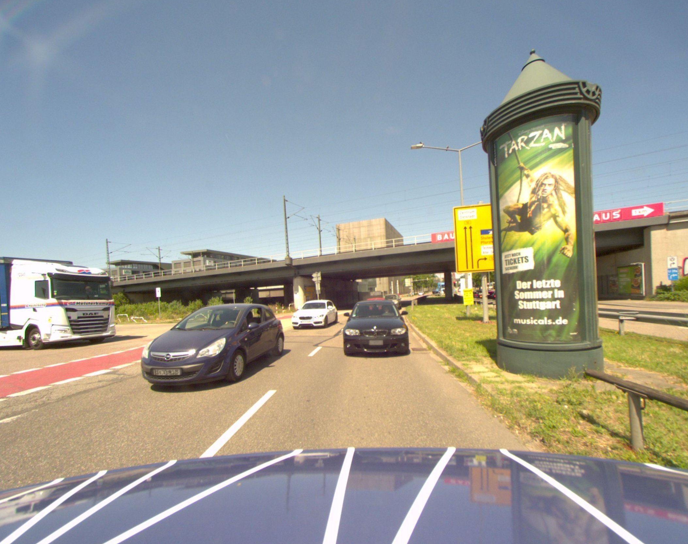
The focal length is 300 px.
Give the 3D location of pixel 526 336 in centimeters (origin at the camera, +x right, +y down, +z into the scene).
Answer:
(287, 102, 450)

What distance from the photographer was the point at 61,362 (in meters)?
9.84

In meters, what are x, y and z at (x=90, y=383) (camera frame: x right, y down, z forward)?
(-5.50, 2.43, 6.42)

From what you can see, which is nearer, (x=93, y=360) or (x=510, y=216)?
(x=510, y=216)

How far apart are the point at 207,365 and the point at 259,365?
2.57m

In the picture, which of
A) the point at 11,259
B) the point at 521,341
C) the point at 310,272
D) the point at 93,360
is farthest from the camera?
the point at 310,272

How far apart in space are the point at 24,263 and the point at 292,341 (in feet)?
43.3

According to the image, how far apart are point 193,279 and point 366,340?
50775mm

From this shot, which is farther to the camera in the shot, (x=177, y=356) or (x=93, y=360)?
(x=93, y=360)

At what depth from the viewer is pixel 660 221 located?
23359 millimetres

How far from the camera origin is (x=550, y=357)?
4234mm

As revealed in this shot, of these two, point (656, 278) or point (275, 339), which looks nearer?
point (275, 339)

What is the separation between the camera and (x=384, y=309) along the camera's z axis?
9683 millimetres

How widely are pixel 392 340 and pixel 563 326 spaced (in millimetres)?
3839

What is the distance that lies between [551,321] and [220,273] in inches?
1836

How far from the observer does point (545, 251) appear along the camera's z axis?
439 centimetres

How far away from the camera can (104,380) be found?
22.1 feet

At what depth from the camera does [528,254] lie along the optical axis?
4550 mm

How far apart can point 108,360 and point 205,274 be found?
40.3 metres

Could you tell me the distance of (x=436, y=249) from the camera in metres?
31.1

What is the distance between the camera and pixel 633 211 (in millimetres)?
24141

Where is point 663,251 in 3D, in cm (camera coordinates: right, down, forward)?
(2558, -160, 2327)

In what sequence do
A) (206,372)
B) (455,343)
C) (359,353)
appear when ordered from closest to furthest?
(206,372) < (359,353) < (455,343)
